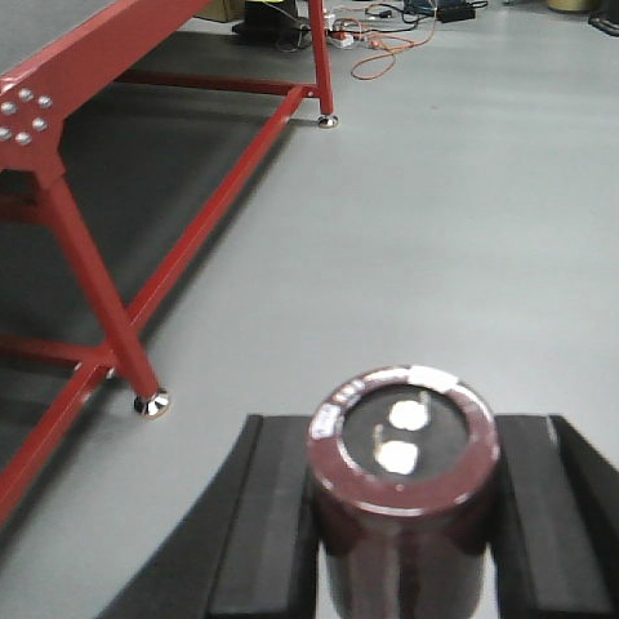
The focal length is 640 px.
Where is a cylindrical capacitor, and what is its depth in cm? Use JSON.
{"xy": [401, 444], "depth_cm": 10.7}
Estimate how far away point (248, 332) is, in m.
1.622
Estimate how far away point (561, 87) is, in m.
2.653
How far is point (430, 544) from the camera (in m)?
0.102
